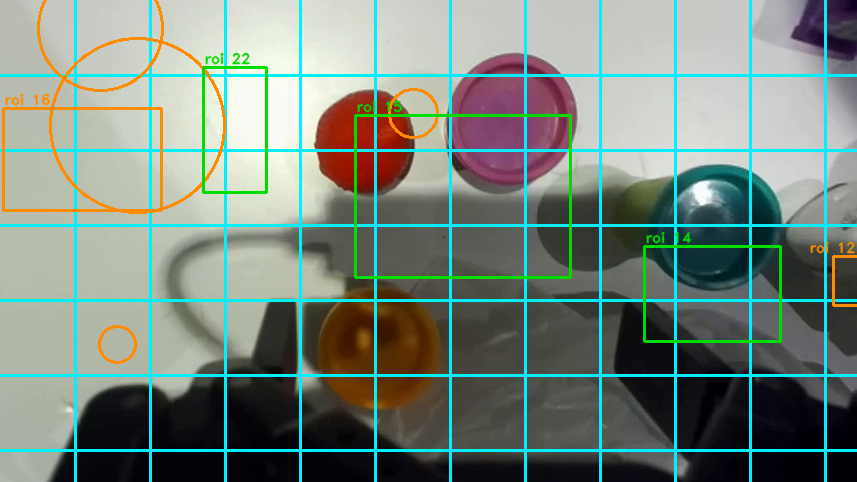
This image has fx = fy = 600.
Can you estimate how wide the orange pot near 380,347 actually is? 0.050 metres wide.
